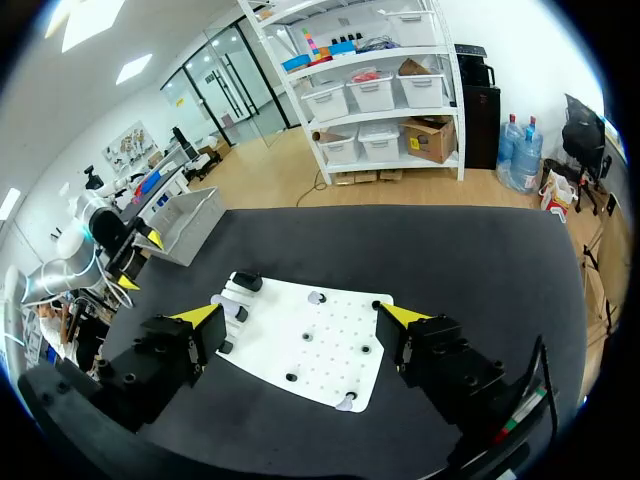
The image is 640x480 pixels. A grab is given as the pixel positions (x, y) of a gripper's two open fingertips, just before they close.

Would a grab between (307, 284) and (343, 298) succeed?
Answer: No

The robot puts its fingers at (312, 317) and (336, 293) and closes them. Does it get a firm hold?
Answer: No

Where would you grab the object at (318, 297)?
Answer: [[306, 311], [328, 288]]

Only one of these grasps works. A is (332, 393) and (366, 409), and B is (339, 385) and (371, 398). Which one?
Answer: A

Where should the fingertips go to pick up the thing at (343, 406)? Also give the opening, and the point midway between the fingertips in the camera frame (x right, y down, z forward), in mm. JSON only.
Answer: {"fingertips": [[336, 395], [362, 409]], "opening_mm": 37, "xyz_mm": [47, 190, 178]}

